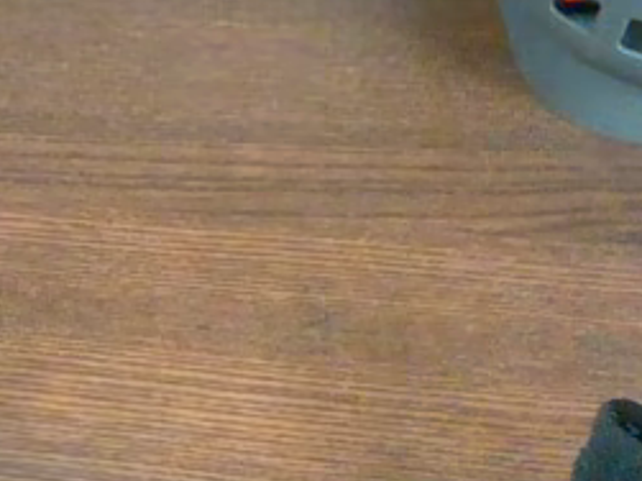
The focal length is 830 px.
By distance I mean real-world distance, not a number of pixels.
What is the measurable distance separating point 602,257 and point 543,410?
0.194 ft

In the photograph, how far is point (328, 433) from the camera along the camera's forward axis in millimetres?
233

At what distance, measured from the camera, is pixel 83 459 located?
0.219m

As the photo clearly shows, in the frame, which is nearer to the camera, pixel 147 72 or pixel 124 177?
pixel 124 177

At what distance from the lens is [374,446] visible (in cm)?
23.3

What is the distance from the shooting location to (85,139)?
0.284 metres

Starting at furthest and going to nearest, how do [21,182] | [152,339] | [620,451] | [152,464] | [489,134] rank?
[489,134]
[21,182]
[152,339]
[152,464]
[620,451]

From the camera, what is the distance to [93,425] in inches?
8.85

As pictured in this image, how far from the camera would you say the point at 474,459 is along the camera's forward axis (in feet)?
0.770

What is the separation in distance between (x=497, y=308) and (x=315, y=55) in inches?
4.71

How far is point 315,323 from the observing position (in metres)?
0.252

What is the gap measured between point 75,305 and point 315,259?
7.6 centimetres

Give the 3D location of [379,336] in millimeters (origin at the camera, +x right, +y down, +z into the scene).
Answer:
(16, 27, 252)

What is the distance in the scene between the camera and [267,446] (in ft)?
0.750

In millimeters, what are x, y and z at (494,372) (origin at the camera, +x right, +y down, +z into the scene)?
(47, 36, 251)

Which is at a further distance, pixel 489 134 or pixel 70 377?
pixel 489 134

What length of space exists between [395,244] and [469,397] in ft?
0.173

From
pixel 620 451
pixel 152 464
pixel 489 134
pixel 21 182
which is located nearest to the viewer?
pixel 620 451

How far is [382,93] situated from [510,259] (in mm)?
79

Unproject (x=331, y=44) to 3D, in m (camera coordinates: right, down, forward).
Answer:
(0.003, -0.076, 0.324)

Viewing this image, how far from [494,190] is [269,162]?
0.245ft

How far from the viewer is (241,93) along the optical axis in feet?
0.998

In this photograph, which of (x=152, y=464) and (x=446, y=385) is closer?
(x=152, y=464)
